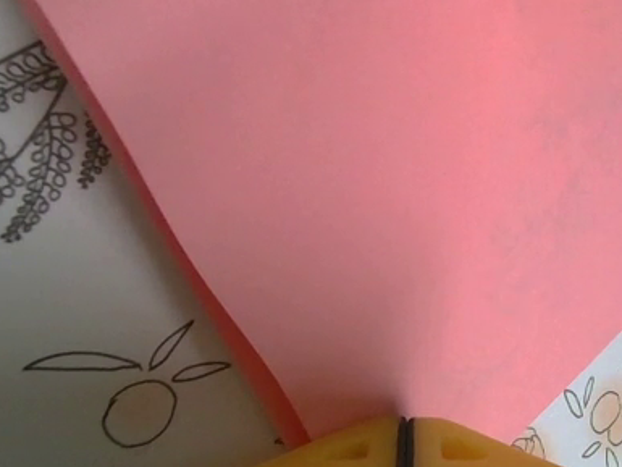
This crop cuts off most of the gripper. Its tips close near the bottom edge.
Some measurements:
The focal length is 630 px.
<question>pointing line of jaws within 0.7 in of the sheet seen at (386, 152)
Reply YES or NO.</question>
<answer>NO.</answer>
